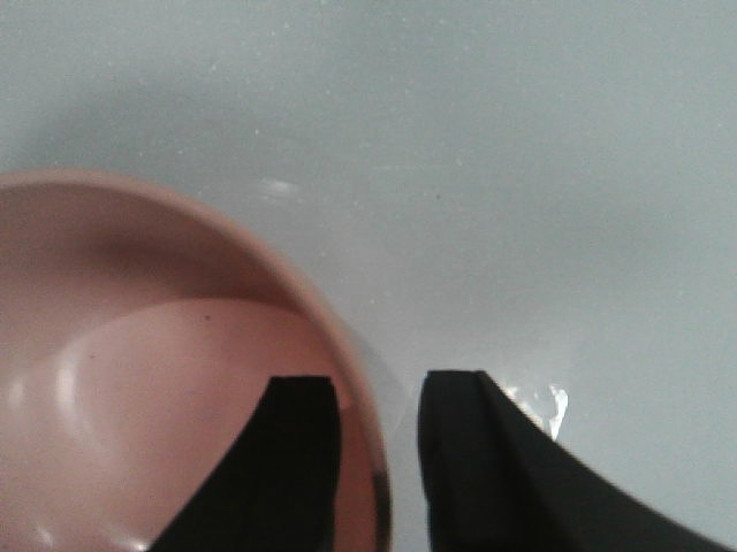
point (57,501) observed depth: 148 mm
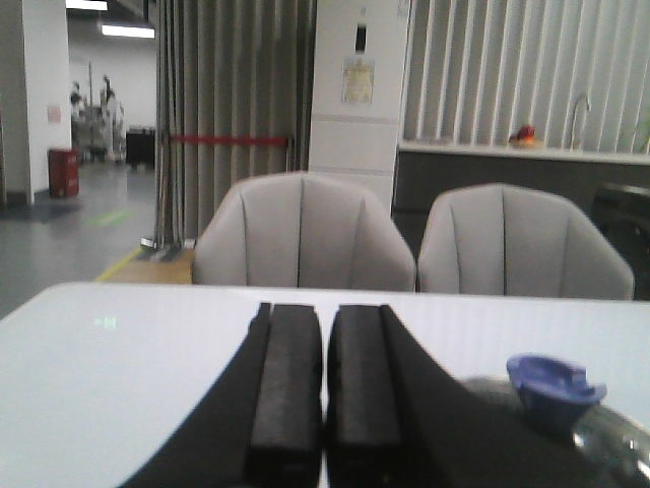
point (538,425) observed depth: 326 mm
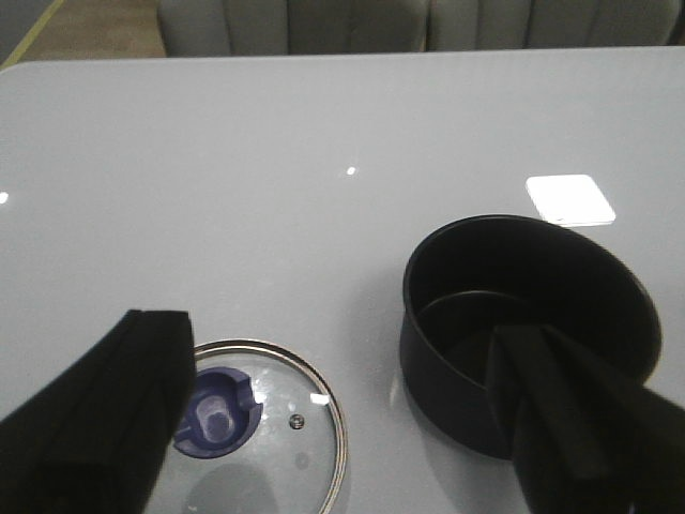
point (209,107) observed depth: 705 mm
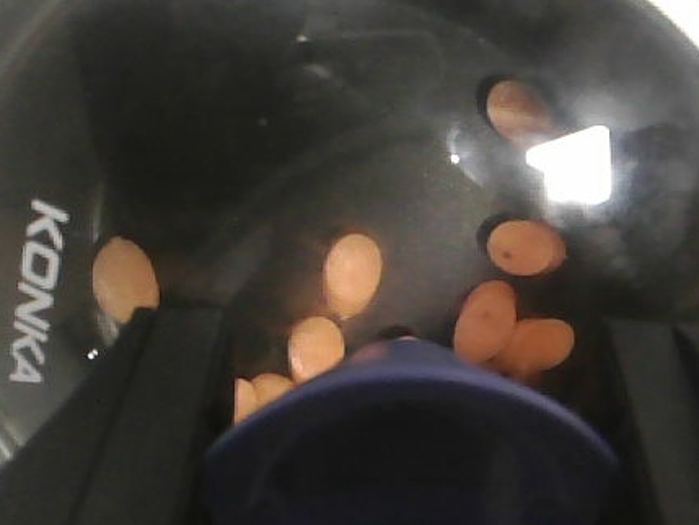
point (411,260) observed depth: 233 mm
